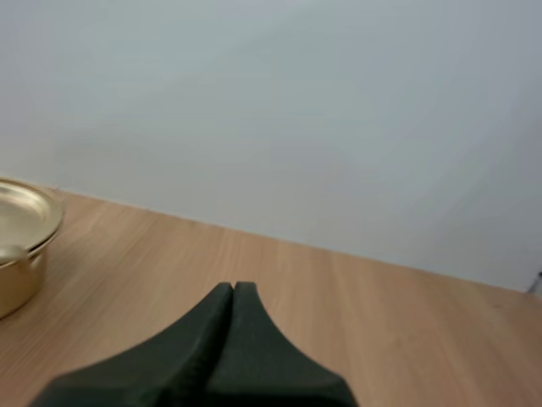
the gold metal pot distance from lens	29.2 cm.
